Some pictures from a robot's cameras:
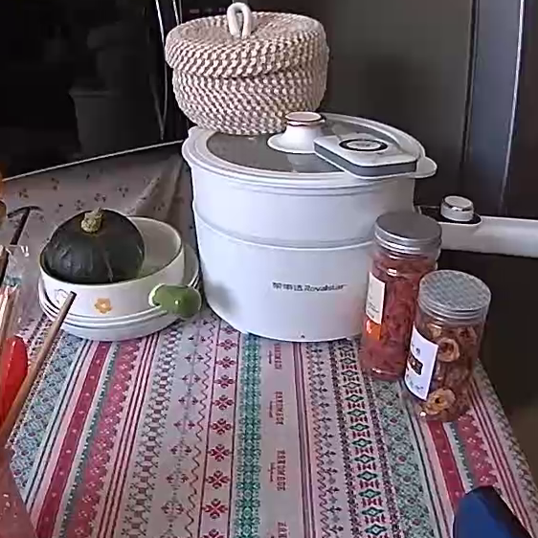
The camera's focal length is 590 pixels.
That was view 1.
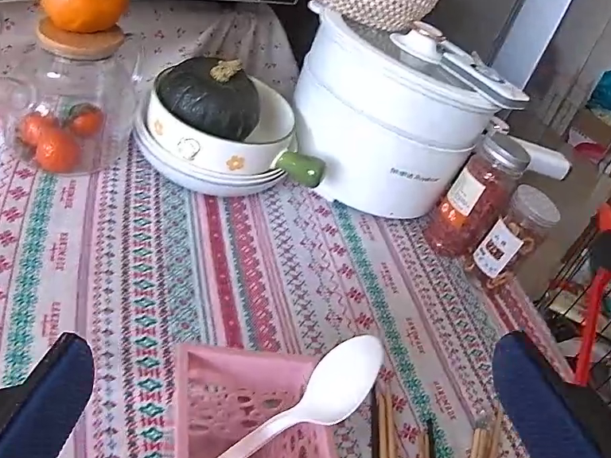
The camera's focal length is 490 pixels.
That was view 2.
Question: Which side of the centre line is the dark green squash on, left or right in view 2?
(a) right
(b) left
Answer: b

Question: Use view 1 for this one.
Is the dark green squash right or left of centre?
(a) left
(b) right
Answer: a

